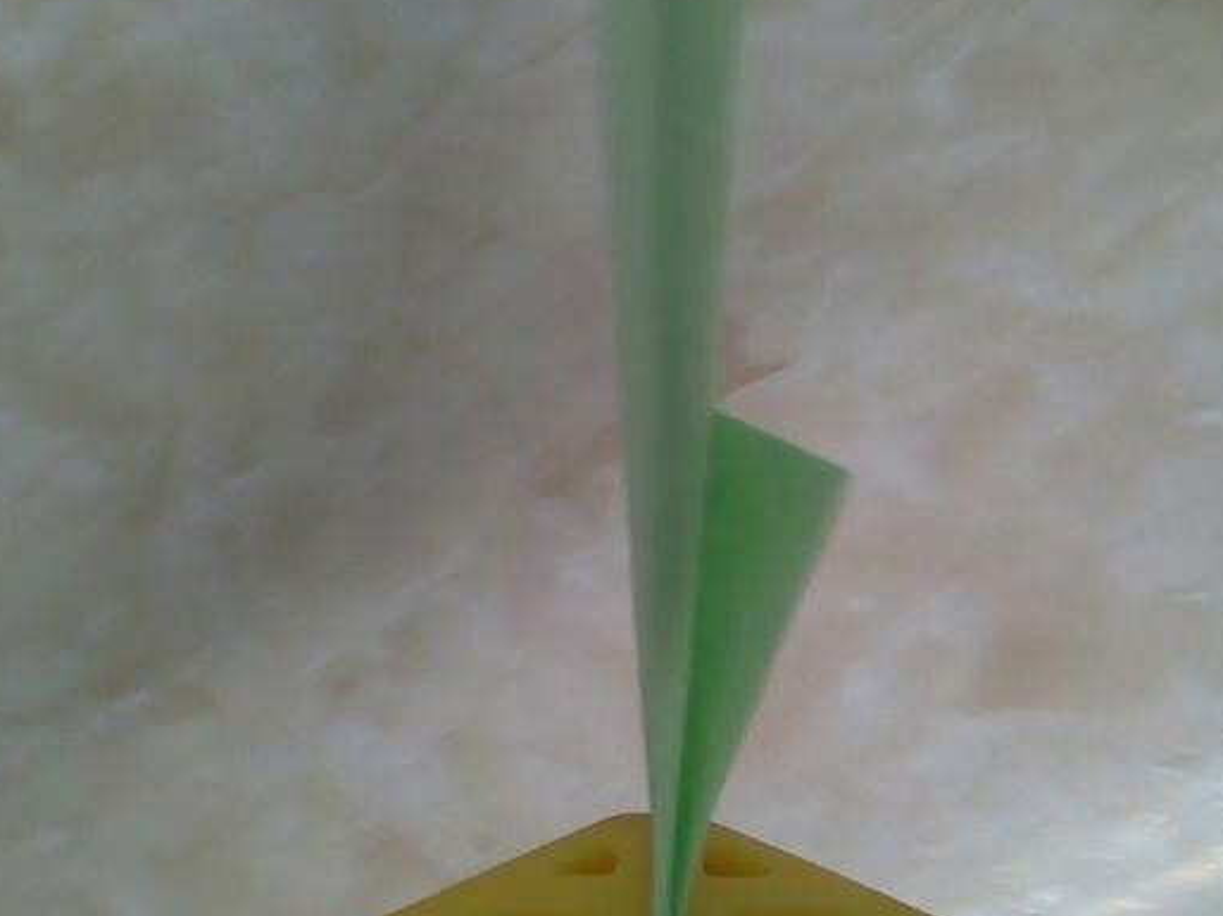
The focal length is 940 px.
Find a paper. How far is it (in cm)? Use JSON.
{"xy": [729, 505], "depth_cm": 25.8}
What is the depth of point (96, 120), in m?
0.313
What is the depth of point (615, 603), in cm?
27.1
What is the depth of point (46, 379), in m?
0.323
